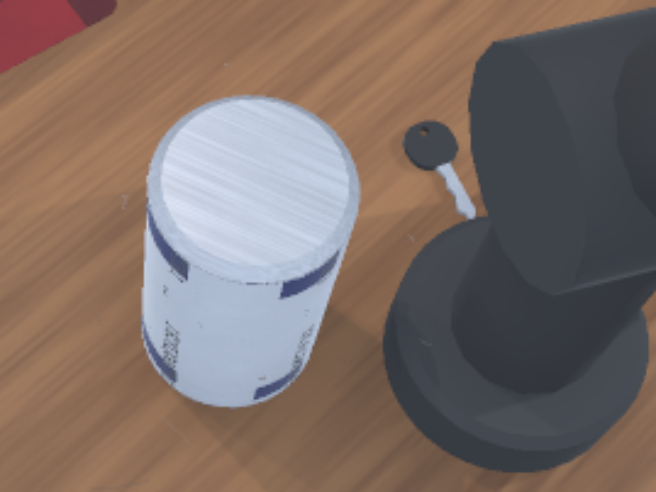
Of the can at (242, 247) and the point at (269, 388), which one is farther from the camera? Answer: The point at (269, 388).
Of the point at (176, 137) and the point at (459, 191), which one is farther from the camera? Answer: The point at (459, 191).
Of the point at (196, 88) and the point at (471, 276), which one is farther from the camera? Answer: The point at (196, 88).
